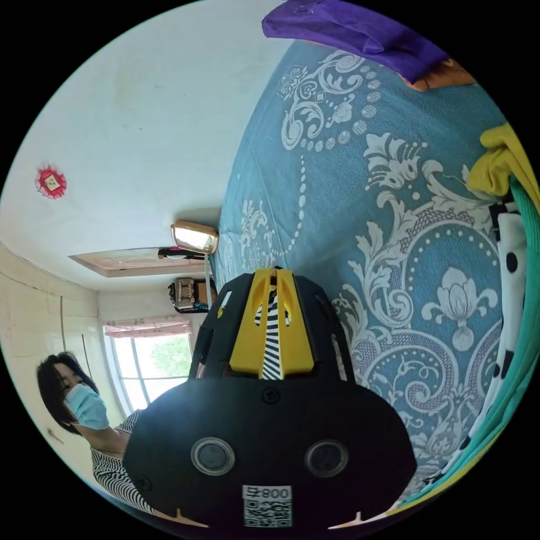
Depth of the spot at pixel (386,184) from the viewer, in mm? 113
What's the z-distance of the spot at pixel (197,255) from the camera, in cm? 157.8
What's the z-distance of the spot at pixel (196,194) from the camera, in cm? 82.1
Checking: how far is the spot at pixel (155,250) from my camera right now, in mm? 1447
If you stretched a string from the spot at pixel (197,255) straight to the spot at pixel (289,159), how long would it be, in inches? 61.6
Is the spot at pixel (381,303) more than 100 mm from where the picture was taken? yes
